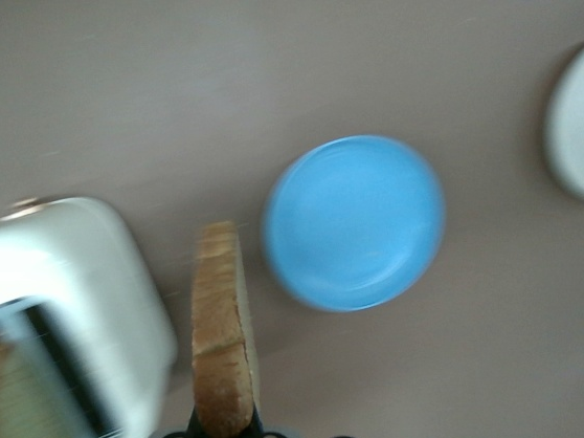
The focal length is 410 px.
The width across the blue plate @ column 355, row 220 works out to 20.9 cm.
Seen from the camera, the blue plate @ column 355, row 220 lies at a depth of 47.5 cm.
